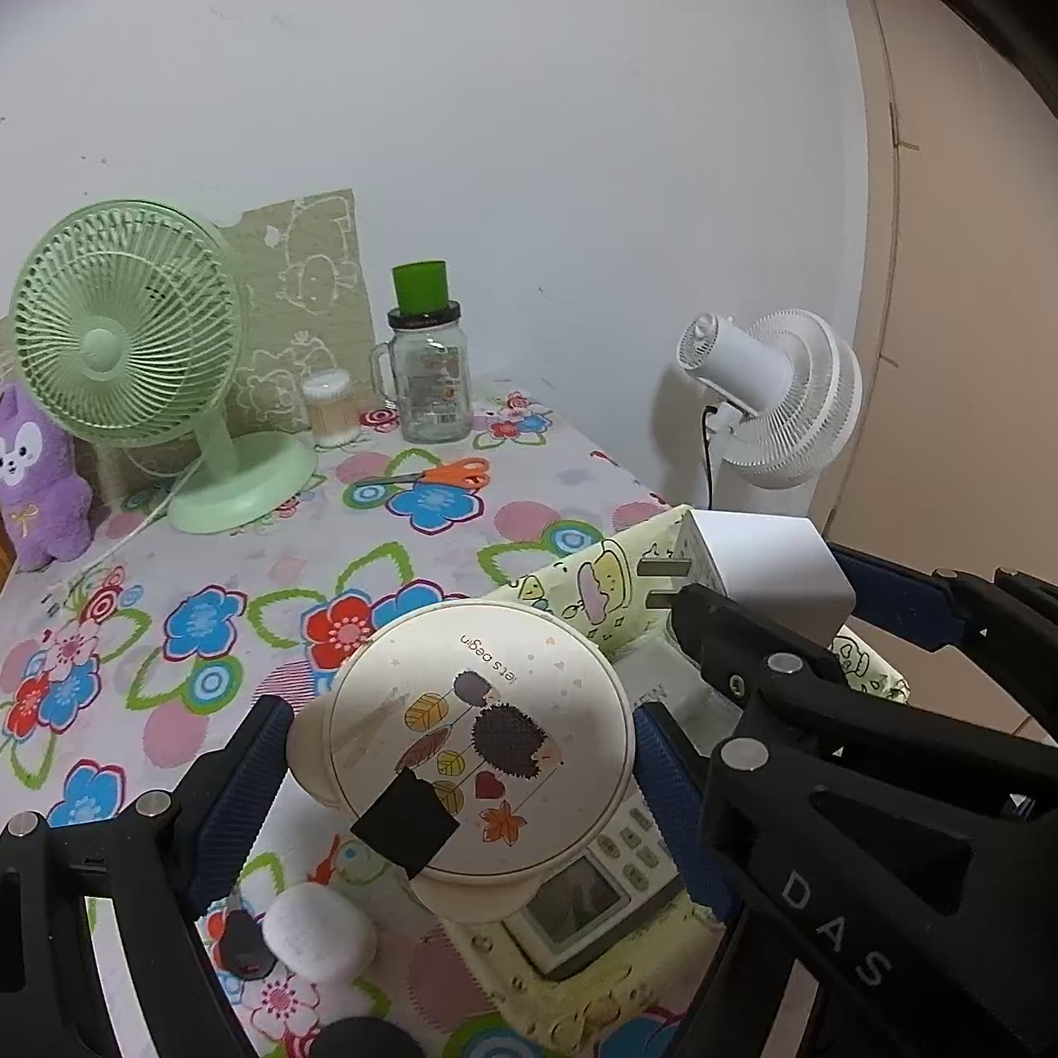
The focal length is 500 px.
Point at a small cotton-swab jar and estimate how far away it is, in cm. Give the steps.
Pixel: (331, 408)
Endpoints: (306, 414), (355, 402)
Span in pixels = √((355 - 306)² + (414 - 402)²) = 50 px
Real span ≈ 5.5 cm
Depth = focal length · real span / span in pixels = 500 · 5.5 / 50 = 55.0 cm
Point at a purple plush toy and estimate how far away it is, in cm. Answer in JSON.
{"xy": [34, 481], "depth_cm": 38.9}
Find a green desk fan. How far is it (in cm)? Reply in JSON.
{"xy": [144, 359], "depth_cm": 29.0}
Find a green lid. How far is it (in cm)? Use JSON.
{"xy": [421, 289], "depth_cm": 41.3}
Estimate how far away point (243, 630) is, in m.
0.343
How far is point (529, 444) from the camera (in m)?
0.496
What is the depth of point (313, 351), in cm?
53.6
